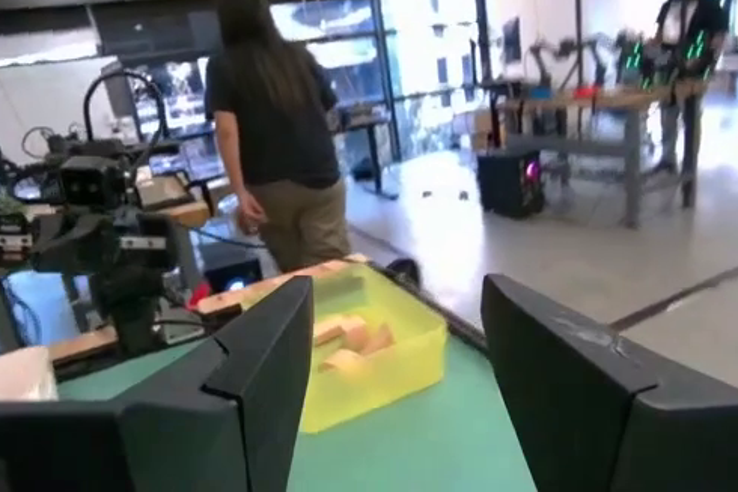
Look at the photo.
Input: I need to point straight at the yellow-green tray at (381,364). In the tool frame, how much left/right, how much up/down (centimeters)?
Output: 0.8 cm right and 25.3 cm down.
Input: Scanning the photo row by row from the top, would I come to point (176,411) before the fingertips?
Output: No.
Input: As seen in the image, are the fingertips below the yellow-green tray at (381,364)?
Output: No.
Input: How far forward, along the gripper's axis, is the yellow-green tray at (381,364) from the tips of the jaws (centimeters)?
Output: Approximately 30.9 cm.
